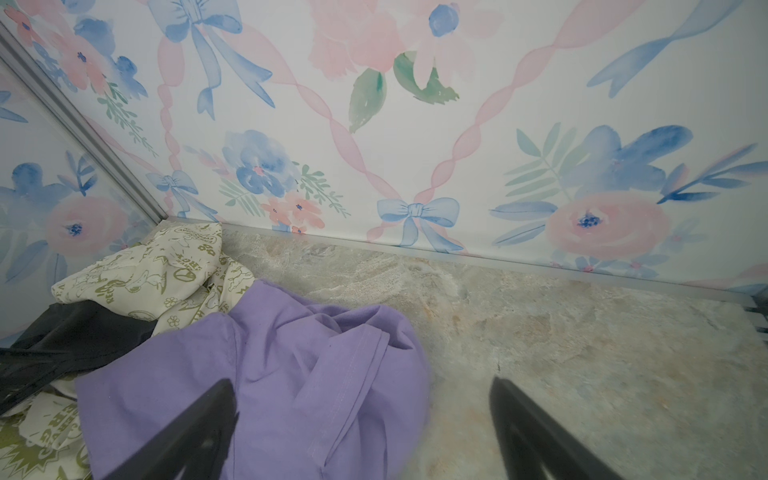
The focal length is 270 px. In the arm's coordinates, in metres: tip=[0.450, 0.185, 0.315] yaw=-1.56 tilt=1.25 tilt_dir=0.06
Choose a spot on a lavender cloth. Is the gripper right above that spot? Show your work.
Lavender cloth: pixel (326, 369)
Going straight down, the gripper lands: below the image
Error right in the image: about -0.072 m
Error up in the image: about 0.091 m
Image right, in the arm's axes = (cos(yaw), sin(yaw)) = (cos(-1.56), sin(-1.56)) = (0.011, -1.000)
Image up, in the arm's axes = (-sin(yaw), cos(yaw)) = (1.000, 0.011)
Move = error right * image right + error up * image up = -0.072 * (0.011, -1.000) + 0.091 * (1.000, 0.011) = (0.090, 0.073) m
Goal = tip + move = (0.450, 0.185) + (0.090, 0.073) = (0.540, 0.258) m
Length of the move = sqrt(0.090^2 + 0.073^2) = 0.116 m
Lined up (within 0.02 m)? 0.116 >= 0.02, so no
